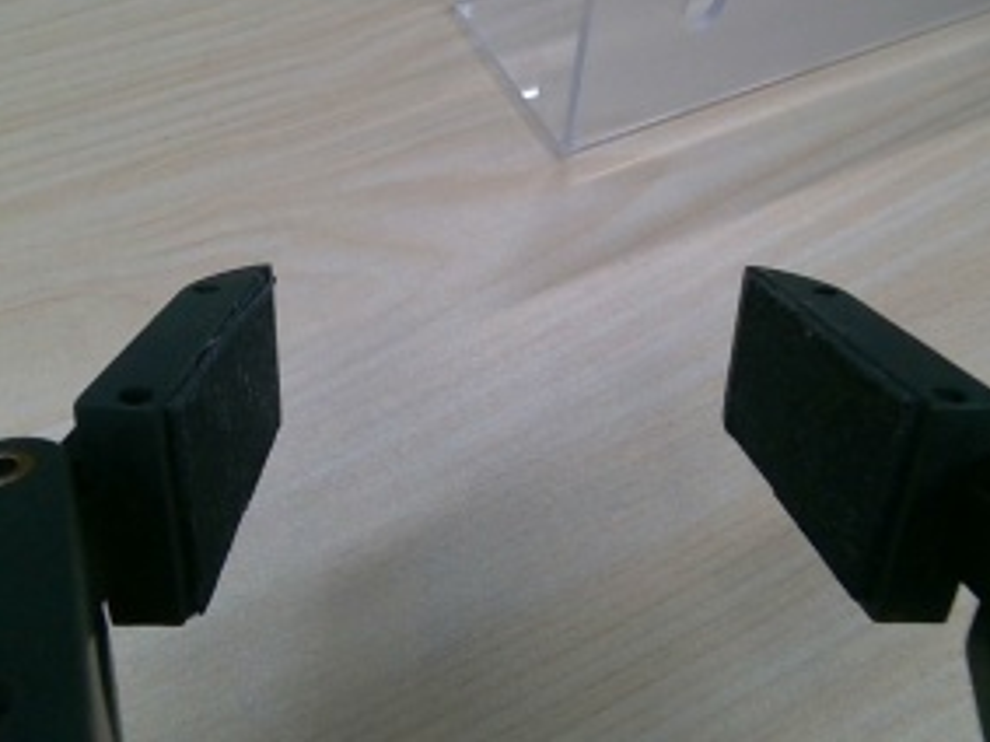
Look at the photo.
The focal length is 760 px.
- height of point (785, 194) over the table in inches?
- 0in
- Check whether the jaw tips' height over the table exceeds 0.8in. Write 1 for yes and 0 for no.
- 1
